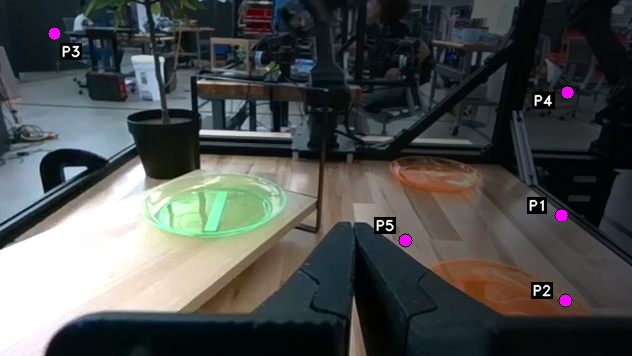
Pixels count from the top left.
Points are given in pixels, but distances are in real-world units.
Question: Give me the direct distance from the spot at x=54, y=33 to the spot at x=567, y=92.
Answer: 679.5cm

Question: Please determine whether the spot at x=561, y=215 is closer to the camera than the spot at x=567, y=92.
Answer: Yes

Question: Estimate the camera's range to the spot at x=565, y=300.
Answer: 36.2cm

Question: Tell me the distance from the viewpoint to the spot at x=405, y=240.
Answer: 47.8cm

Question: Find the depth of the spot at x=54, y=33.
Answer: 496.3cm

